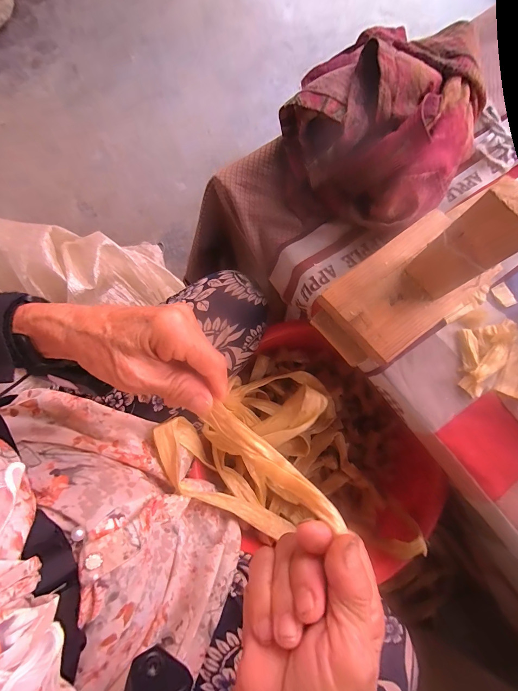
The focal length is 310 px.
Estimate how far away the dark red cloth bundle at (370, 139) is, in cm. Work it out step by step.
Edge pixels: (382, 26), (382, 230)
Real size ≈ 21.0 cm
Apparent size = 230 − 26 = 204 px
Distance from the camera = focal length × real size / apparent size = 310 × 21.0 / 204 = 31.9 cm
